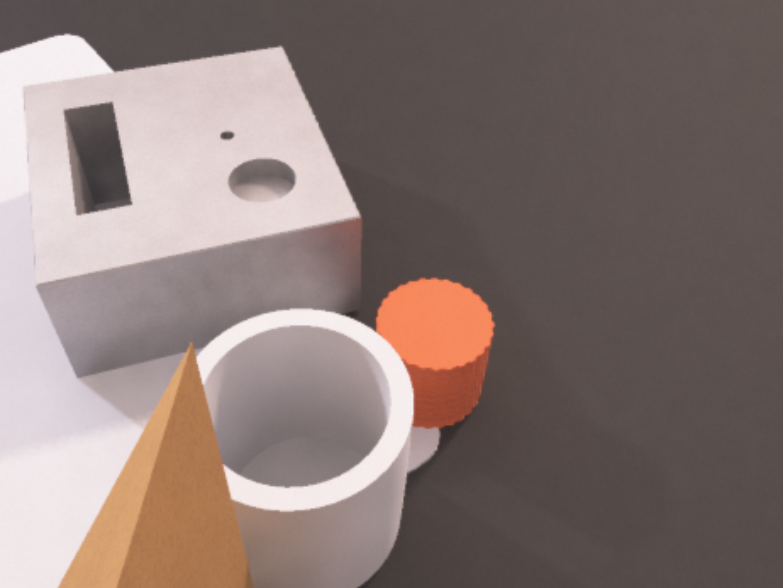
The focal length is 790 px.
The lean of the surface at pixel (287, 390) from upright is 1°.
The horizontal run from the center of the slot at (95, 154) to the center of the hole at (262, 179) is 2 in.
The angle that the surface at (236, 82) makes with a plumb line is 90°.
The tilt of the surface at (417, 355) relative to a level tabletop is 1°.
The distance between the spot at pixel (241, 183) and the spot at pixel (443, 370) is 3 in.
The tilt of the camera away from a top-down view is 41°.
